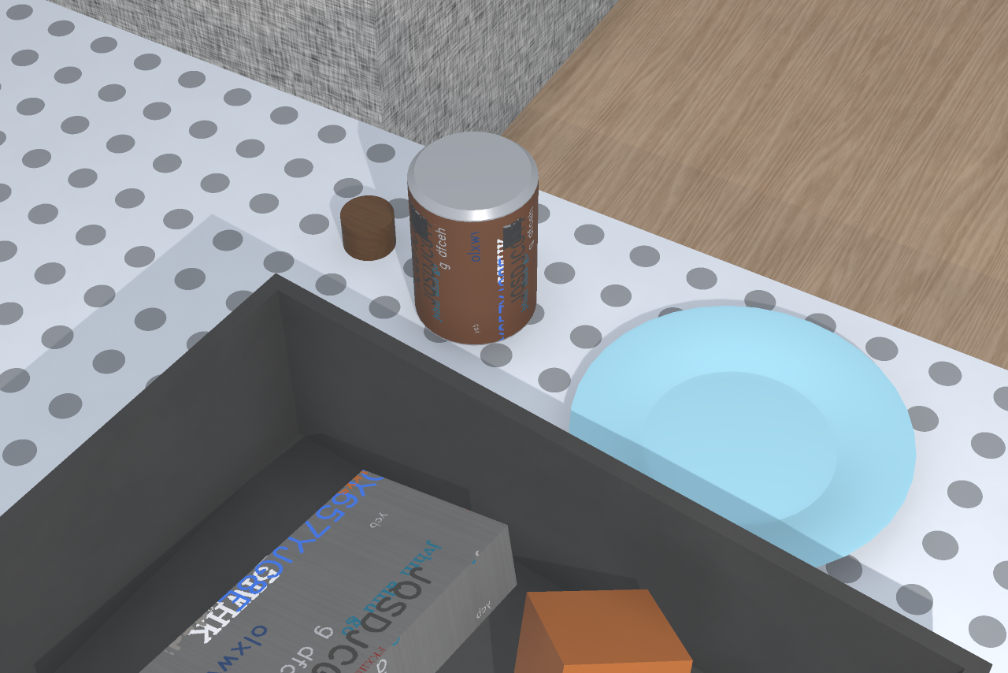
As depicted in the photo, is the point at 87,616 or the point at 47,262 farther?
the point at 47,262

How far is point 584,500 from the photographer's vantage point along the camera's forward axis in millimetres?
788

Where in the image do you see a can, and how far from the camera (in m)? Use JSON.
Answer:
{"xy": [474, 236], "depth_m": 0.903}

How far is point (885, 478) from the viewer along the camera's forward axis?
2.920ft

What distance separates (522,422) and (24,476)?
30.7 cm

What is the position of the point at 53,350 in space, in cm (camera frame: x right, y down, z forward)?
(-26.9, 0.8, 97.4)

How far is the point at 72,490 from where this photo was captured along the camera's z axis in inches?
30.20

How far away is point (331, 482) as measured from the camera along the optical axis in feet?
2.962

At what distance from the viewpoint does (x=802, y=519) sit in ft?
2.888

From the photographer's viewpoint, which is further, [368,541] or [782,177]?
[782,177]

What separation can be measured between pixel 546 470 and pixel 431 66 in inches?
41.72

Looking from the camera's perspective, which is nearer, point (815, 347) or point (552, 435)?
point (552, 435)

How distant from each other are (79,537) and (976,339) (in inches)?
49.14

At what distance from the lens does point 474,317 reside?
952 mm

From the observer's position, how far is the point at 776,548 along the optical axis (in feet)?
2.398

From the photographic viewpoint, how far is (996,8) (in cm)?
220.5

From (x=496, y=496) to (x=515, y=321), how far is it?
15.9 centimetres

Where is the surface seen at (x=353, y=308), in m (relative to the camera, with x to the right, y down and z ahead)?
(-0.091, -0.017, 0.996)
